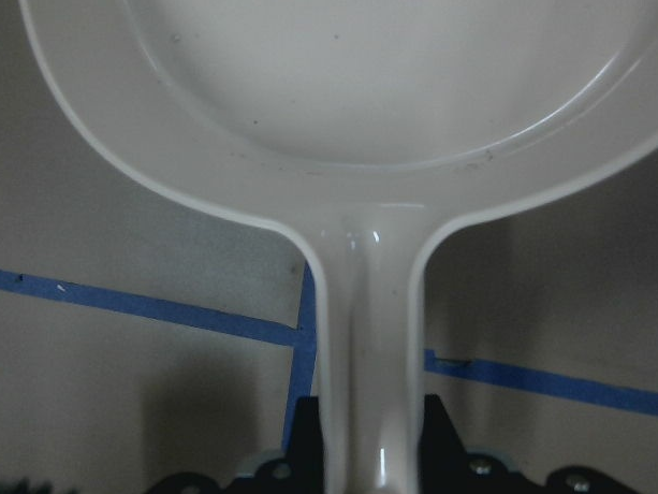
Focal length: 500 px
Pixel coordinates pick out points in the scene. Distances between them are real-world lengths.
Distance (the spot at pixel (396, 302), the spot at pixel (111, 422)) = 17.2 cm
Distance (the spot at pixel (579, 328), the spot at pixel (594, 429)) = 4.4 cm
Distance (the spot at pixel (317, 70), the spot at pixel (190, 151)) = 5.6 cm
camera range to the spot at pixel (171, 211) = 21.2 cm
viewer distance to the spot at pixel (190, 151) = 17.8 cm
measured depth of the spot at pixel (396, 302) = 14.3 cm
